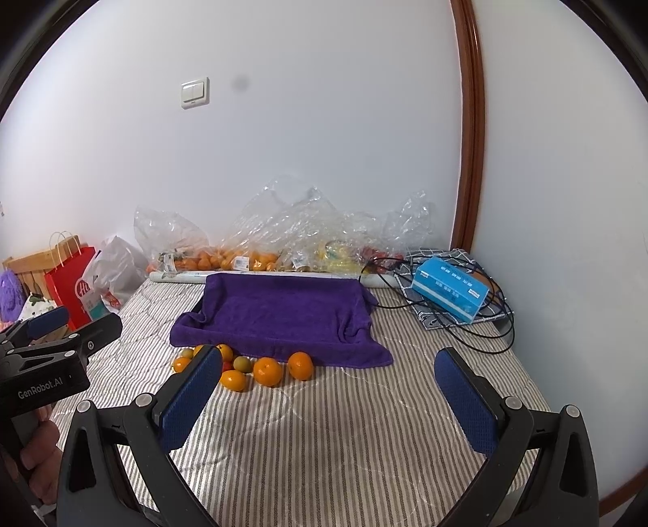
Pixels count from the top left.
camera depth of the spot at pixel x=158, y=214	45.1 centimeters
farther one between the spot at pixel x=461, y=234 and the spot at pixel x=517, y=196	the spot at pixel x=461, y=234
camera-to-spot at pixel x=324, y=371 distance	37.0 centimeters
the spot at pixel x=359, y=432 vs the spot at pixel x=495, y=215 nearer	the spot at pixel x=359, y=432
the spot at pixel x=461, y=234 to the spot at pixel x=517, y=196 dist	26.2 centimeters
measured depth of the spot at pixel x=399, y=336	44.0 centimeters
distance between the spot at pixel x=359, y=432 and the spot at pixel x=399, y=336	20.7 centimeters
